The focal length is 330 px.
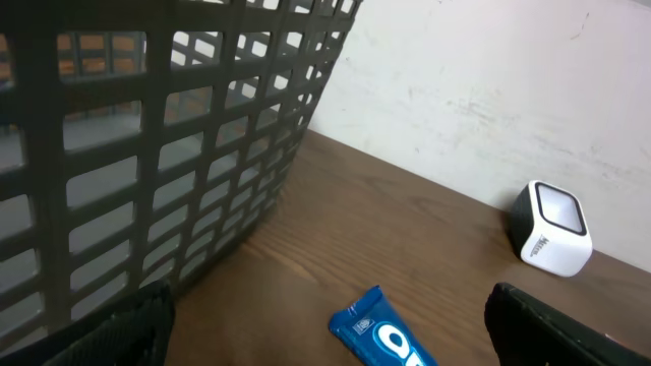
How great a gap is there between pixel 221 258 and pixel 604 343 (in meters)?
0.282

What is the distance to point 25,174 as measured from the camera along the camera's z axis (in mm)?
91

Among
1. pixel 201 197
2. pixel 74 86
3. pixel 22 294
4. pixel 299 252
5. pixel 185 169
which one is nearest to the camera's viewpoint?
pixel 74 86

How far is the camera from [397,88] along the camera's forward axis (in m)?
0.562

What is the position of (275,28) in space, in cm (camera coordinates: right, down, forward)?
(-2.6, -7.6, 16.1)

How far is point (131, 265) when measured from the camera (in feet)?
0.528

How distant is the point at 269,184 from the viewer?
11.31 inches

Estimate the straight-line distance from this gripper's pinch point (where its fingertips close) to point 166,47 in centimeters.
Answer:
9.7

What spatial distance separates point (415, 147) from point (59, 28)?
1.845 ft

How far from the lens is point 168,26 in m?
0.106

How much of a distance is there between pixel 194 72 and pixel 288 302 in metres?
0.224

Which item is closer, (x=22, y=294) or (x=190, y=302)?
(x=22, y=294)

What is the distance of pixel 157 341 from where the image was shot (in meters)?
0.092

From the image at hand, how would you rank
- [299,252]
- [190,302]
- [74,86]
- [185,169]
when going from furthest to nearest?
[299,252]
[190,302]
[185,169]
[74,86]

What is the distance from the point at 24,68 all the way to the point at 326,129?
1.832ft

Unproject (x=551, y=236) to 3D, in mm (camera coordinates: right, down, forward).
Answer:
(307, 72, 448)

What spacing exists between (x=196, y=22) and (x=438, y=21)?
489 mm

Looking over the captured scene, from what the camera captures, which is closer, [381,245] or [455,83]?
[381,245]

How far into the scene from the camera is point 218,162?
7.77 inches

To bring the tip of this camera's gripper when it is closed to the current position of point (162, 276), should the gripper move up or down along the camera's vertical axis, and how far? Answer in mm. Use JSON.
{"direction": "down", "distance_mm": 23}

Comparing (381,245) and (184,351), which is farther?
(381,245)

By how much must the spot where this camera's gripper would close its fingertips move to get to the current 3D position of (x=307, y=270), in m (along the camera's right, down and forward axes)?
(-0.019, 0.054, 0.238)

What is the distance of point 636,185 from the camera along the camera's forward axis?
1.730 feet

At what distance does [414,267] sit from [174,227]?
0.291m

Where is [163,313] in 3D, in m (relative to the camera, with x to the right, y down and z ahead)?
(-0.048, 0.038, 0.097)

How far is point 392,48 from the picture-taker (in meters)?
0.540

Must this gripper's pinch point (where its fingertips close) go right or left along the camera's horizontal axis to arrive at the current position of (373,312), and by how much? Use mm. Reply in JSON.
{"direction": "right", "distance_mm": 41}
